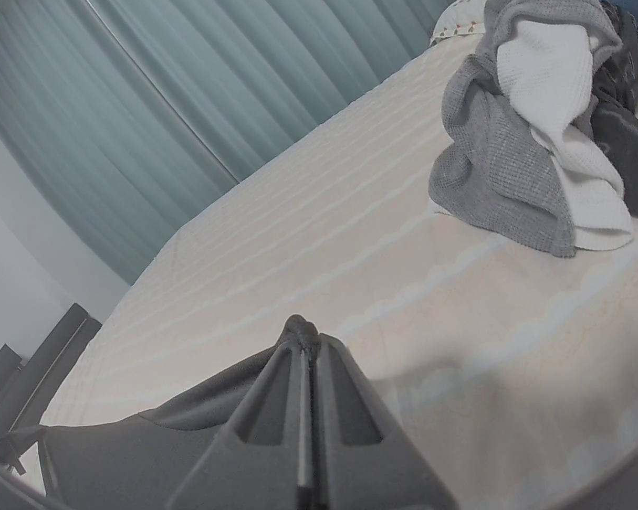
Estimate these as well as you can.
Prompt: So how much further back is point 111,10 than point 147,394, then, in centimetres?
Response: approx. 53.0 cm

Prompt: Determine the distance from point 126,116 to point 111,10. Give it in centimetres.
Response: approx. 67.5 cm

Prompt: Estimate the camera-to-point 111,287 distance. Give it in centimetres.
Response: approx. 210.7 cm

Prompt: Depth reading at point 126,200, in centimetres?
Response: approx. 169.3 cm

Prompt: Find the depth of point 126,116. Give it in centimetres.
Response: approx. 132.5 cm

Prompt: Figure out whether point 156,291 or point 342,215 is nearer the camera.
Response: point 342,215

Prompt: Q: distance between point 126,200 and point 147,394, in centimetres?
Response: approx. 184.6 cm

